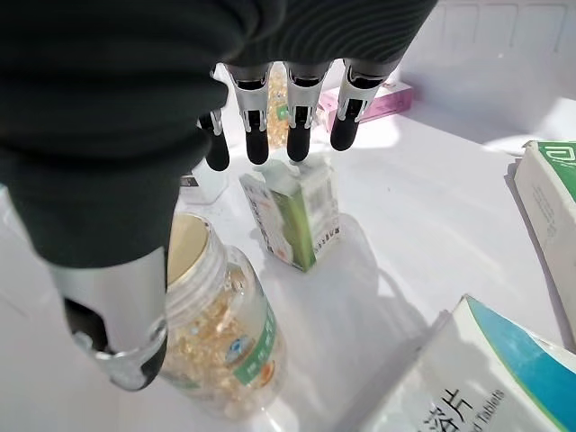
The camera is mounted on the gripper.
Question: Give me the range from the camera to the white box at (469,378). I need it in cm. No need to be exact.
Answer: 10 centimetres

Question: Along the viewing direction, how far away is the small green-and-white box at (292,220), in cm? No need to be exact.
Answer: 16 centimetres

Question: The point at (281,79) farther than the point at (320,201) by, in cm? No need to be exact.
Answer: 17 centimetres

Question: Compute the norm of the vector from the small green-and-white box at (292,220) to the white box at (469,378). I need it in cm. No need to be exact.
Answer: 10 centimetres

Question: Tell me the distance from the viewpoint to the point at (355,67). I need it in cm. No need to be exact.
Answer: 12 centimetres

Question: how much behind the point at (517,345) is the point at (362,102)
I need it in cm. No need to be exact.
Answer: 3 centimetres

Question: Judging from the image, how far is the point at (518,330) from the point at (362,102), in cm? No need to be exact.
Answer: 12 centimetres

